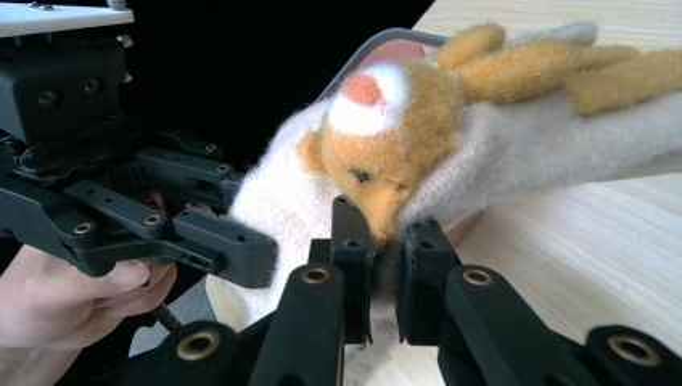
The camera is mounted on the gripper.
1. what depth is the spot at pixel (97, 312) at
7.5 in
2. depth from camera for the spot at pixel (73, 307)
6.7 in
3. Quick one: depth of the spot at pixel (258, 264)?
4.9 in
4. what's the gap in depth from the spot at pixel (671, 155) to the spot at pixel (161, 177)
2.9 in
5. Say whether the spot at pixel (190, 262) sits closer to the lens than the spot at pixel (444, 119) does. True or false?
false
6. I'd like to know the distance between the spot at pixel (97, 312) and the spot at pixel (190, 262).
4.1 in
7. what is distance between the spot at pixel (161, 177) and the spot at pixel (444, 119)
5.6 in
